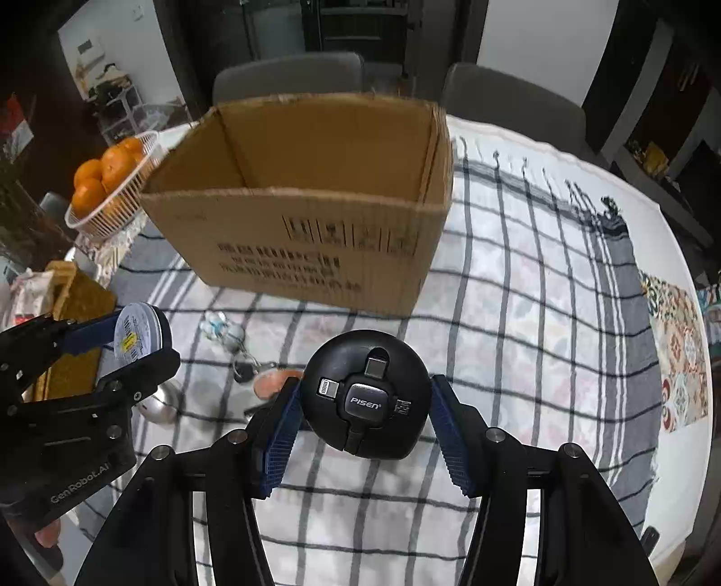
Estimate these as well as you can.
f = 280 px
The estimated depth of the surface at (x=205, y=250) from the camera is 206 mm.
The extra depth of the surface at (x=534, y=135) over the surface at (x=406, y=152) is 200 mm.
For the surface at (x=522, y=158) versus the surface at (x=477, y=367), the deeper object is the surface at (x=522, y=158).
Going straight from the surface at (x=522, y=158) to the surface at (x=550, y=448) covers 470 mm.
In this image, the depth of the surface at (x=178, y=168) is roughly 188 mm.
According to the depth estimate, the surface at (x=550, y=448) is 214 mm from the camera.
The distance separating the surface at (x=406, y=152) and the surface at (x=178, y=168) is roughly 222 mm.
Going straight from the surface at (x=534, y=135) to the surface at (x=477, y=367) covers 556 mm.
